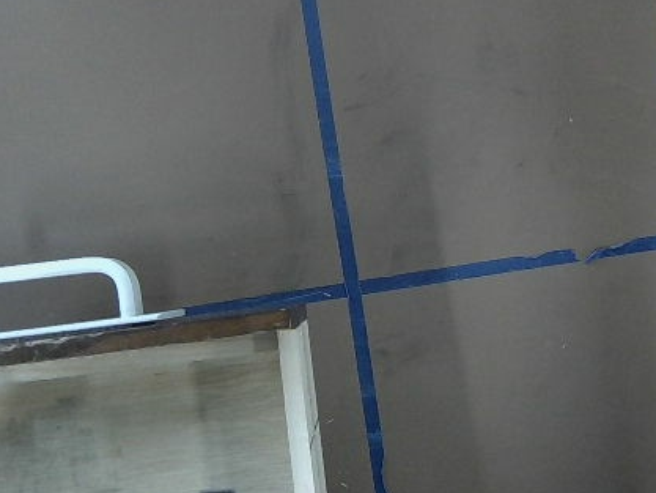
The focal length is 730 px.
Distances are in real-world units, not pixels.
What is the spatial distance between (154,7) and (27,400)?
0.846 ft

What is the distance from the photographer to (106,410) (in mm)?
386

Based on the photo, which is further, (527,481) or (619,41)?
(527,481)

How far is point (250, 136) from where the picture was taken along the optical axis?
1.618ft

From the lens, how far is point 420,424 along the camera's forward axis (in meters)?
0.51

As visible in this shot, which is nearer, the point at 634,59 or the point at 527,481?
the point at 634,59

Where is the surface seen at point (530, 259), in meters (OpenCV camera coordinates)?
(0.140, 0.009, 0.491)

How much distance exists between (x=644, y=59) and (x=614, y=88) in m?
0.03

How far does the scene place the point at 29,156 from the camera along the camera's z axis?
502 mm

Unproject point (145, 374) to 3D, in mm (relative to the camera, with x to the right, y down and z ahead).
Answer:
(-92, 65, 383)

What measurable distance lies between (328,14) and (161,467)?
29.6 cm

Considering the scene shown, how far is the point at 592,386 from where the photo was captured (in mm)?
498

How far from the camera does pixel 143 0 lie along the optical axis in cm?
48.8

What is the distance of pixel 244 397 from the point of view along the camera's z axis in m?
0.38

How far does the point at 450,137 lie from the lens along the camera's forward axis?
1.594 feet

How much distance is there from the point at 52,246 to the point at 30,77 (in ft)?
0.37

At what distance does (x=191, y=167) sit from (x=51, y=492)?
8.41 inches

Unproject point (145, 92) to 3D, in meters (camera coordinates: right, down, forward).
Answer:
(-0.120, -0.102, 0.494)

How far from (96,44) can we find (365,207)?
0.21 metres

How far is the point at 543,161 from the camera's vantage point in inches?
19.06
